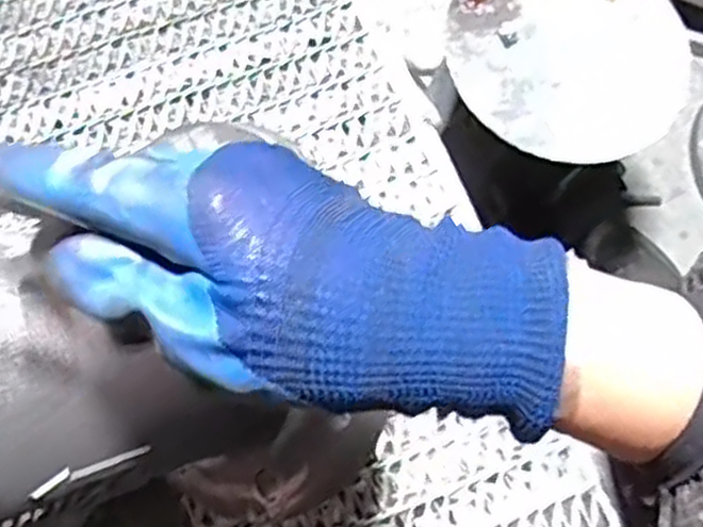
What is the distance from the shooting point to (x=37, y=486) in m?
0.310

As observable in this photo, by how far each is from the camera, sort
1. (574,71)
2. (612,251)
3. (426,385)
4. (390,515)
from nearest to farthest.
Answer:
(426,385) < (390,515) < (574,71) < (612,251)

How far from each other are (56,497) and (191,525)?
20.3 centimetres

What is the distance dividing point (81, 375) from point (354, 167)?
31.4 centimetres

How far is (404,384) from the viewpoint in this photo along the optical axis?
0.744 ft

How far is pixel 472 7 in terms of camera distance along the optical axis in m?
0.581

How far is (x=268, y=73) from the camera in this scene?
1.998ft

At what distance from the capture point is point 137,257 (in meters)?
0.246

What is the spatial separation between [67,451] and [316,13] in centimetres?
40.8

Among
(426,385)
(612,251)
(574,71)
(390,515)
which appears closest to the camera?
(426,385)

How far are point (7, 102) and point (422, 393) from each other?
0.471 m

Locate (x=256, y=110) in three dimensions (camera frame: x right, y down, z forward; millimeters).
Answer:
(-69, -111, 601)

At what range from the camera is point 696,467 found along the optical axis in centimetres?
24.1

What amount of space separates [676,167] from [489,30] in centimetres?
35.1

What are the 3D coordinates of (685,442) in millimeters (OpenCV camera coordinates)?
(92, 49, 240)

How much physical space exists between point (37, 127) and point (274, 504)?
320mm

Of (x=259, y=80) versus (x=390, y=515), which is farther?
(x=259, y=80)

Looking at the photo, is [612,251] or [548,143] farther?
[612,251]

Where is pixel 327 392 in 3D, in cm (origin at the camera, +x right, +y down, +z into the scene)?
(-0.7, 3.5, 22.8)

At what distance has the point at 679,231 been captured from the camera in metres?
0.818

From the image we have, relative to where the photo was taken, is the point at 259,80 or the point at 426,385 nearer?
the point at 426,385

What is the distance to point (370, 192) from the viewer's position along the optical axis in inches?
23.11

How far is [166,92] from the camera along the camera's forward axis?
601 mm
